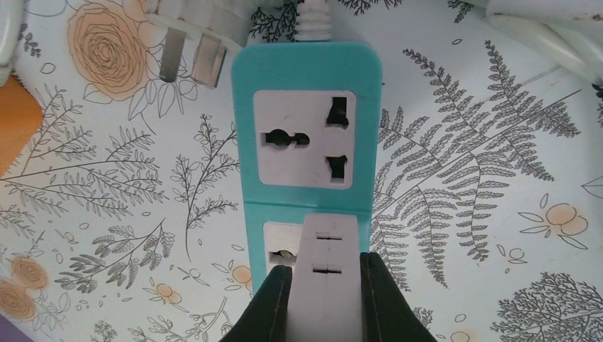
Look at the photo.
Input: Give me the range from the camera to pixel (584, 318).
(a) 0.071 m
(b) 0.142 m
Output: (b) 0.142 m
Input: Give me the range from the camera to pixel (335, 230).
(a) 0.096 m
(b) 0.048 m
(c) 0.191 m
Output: (a) 0.096 m
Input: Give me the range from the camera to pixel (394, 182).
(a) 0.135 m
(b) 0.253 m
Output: (a) 0.135 m
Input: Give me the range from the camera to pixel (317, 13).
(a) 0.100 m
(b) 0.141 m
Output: (a) 0.100 m
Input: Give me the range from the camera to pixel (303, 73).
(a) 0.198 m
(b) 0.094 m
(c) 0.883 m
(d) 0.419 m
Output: (b) 0.094 m
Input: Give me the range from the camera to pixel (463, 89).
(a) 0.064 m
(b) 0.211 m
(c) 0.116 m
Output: (c) 0.116 m
